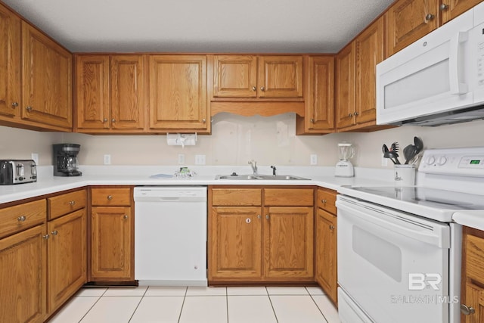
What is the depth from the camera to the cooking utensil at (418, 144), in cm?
195.0
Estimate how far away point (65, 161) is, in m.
2.723
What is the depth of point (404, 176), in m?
1.930
